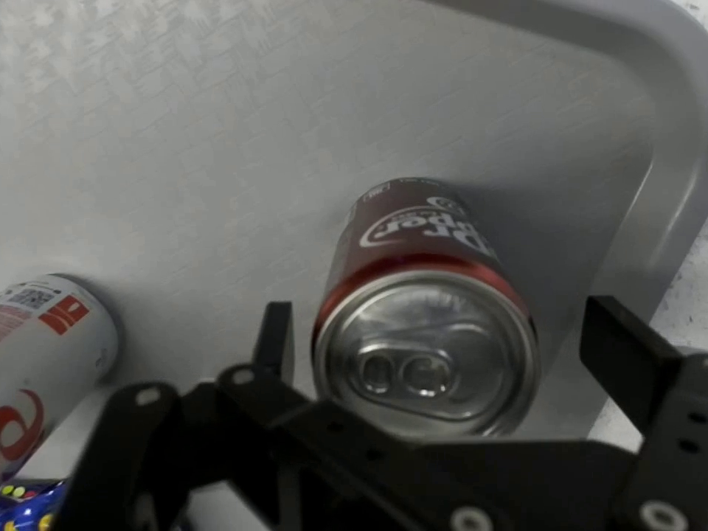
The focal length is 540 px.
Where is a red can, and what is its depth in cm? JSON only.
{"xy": [424, 307], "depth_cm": 12.7}
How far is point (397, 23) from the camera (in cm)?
20.0
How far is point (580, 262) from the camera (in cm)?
22.5
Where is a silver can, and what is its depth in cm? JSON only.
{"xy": [1, 369], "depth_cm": 18.4}
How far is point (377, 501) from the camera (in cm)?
7.4
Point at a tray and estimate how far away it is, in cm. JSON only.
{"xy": [192, 185], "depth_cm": 22.7}
